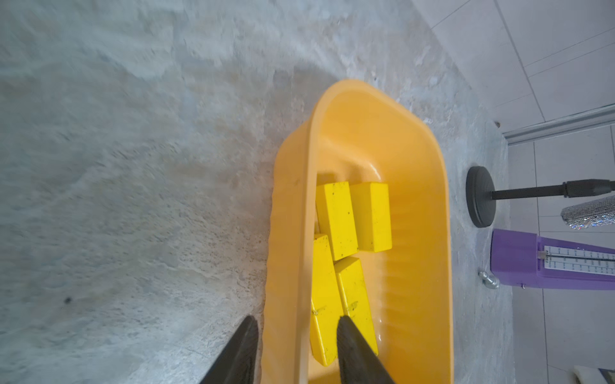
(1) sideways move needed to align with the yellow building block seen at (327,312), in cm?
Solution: Right: 2 centimeters
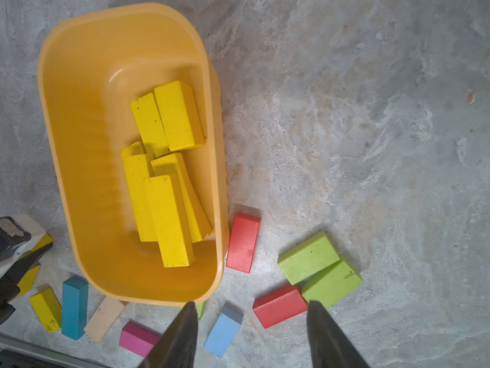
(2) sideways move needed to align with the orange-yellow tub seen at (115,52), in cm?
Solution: Left: 14 centimeters
